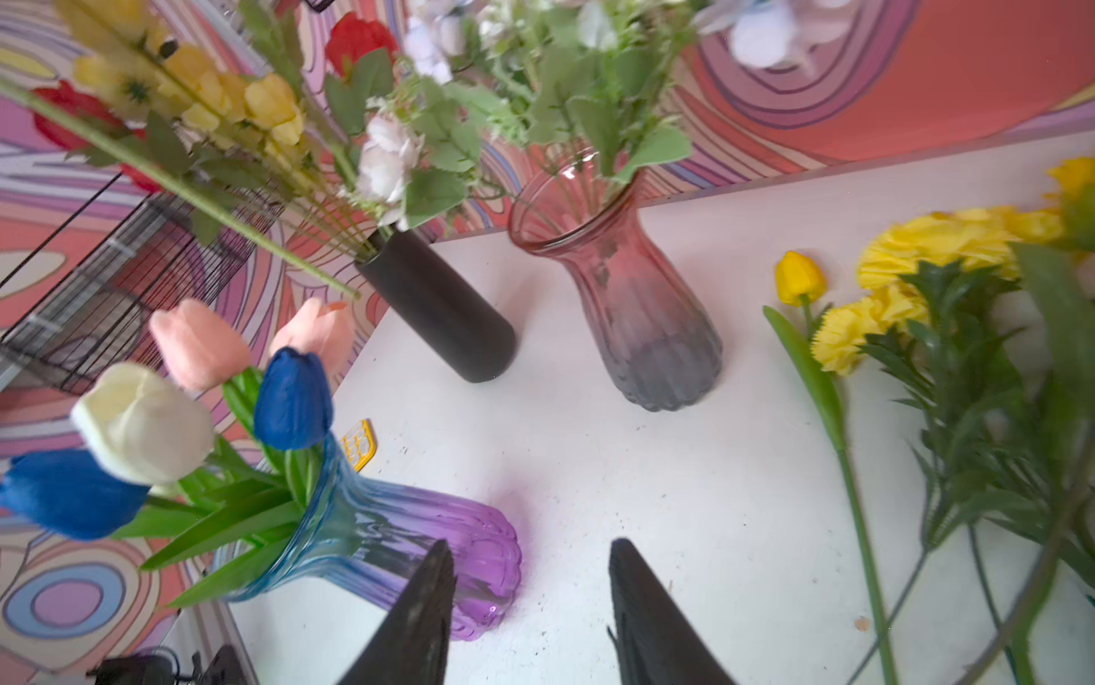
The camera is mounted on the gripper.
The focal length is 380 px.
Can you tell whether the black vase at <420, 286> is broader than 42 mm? yep
